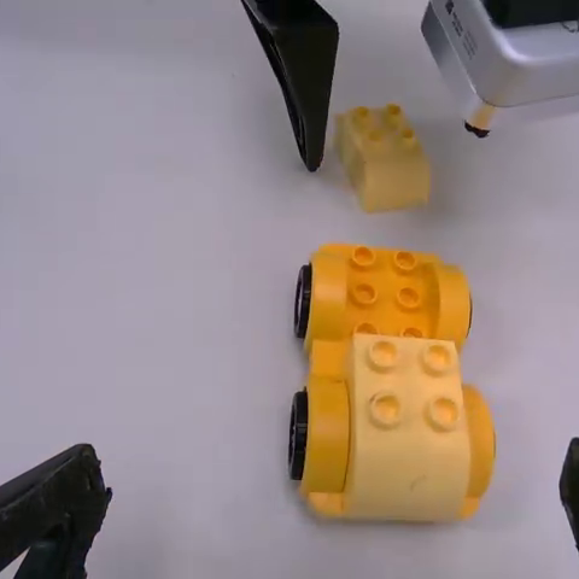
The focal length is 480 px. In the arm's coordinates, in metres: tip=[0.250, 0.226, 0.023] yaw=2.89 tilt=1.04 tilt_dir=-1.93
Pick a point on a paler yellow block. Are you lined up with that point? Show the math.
Paler yellow block: pixel (407, 463)
Going straight down, the gripper lands at: (305, 508)
Gap right in the image: about 0.025 m
Gap up in the image: about 0.008 m
Image right, in the arm's axes = (cos(yaw), sin(yaw)) = (cos(2.89), sin(2.89)) = (-0.969, 0.249)
Image up, in the arm's axes = (-sin(yaw), cos(yaw)) = (-0.249, -0.969)
Move = gap right * image right + gap up * image up = 0.025 * (-0.969, 0.249) + 0.008 * (-0.249, -0.969) = (-0.026, -0.002) m
Goal = tip + move = (0.250, 0.226) + (-0.026, -0.002) = (0.224, 0.224) m
Length of the move = sqrt((-0.026)^2 + (-0.002)^2) = 0.026 m
Lined up (within 0.02 m)? 0.026 >= 0.02, so no
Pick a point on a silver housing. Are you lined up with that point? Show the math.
Silver housing: pixel (533, 62)
Going straight down, the gripper lands at: (305, 508)
Gap right in the image: about 0.041 m
Gap up in the image: about 0.084 m
Image right, in the arm's axes = (cos(yaw), sin(yaw)) = (cos(2.89), sin(2.89)) = (-0.969, 0.249)
Image up, in the arm's axes = (-sin(yaw), cos(yaw)) = (-0.249, -0.969)
Move = gap right * image right + gap up * image up = 0.041 * (-0.969, 0.249) + 0.084 * (-0.249, -0.969) = (-0.061, -0.071) m
Goal = tip + move = (0.250, 0.226) + (-0.061, -0.071) = (0.189, 0.155) m
Length of the move = sqrt((-0.061)^2 + (-0.071)^2) = 0.094 m
Lined up (within 0.02 m)? 0.094 >= 0.02, so no
